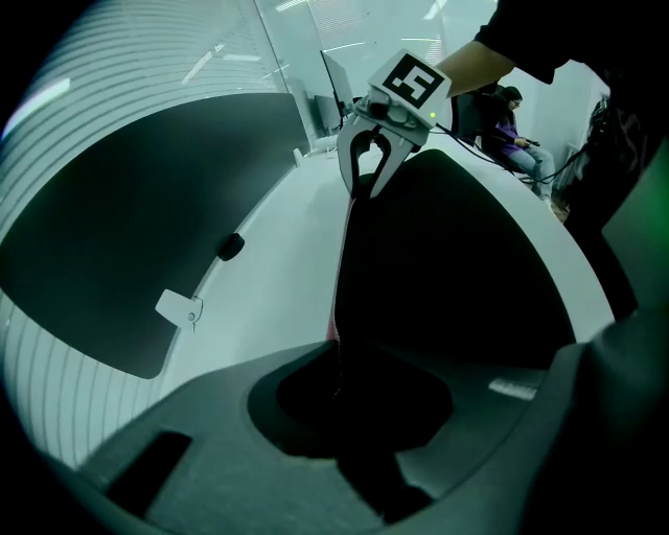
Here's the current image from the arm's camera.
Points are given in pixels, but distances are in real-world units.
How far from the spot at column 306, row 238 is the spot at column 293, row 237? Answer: 2.5 centimeters
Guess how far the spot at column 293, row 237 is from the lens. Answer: 22.6 centimeters
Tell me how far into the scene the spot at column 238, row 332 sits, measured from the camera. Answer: 14.6 centimeters
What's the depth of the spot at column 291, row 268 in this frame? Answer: 18.8 centimeters
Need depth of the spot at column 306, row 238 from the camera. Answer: 21.5 centimeters
